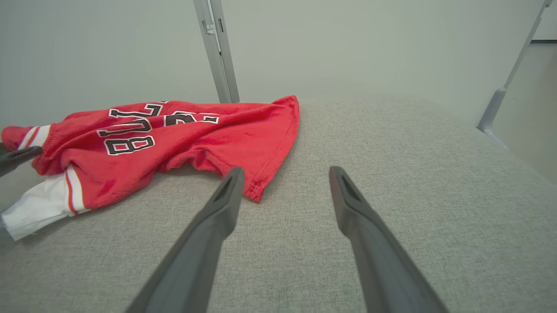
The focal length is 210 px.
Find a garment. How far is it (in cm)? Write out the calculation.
Position in the image: (109, 146)
Edge pixels: (50, 175), (295, 137)
Span in pixels = √((295 - 50)² + (175 - 137)²) = 248 px
Real span ≈ 30.9 cm
Distance from the camera = focal length × real span / span in pixels = 210 × 30.9 / 248 = 26.2 cm
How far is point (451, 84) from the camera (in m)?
0.747
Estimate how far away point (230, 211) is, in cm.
8.6
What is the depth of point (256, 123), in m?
0.319
